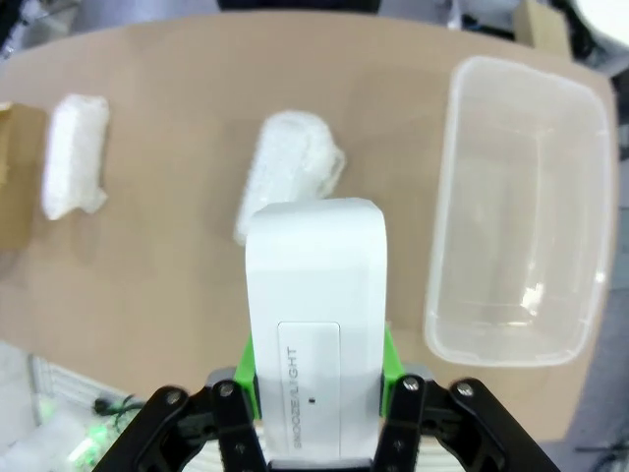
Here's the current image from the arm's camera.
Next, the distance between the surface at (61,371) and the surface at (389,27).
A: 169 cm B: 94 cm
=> B
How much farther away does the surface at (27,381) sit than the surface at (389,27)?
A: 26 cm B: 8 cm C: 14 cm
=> A
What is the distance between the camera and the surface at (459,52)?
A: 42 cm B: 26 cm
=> A
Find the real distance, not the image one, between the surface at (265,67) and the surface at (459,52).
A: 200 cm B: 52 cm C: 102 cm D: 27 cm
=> D
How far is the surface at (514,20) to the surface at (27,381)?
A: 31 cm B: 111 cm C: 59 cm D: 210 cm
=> D
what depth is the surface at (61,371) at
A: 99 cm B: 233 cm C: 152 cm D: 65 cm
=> D
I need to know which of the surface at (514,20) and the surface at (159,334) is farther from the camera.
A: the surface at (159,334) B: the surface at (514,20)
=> B
